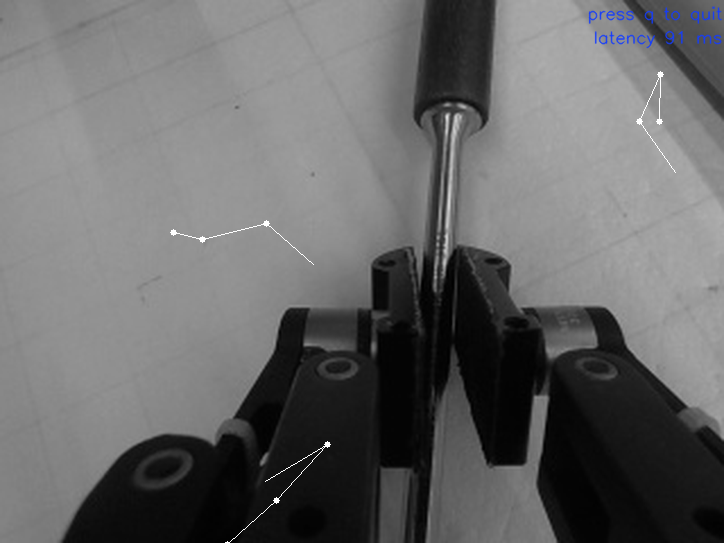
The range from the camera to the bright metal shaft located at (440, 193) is 96 millimetres.
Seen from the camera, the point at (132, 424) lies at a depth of 114 millimetres.
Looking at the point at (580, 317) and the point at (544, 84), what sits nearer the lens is the point at (580, 317).
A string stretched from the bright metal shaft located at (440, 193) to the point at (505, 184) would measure 32 millimetres.
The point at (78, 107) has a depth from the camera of 139 millimetres.
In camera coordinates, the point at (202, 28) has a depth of 142 millimetres.
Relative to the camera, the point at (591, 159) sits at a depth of 119 millimetres.
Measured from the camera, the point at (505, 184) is 119 millimetres away.
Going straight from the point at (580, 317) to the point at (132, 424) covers 98 millimetres.
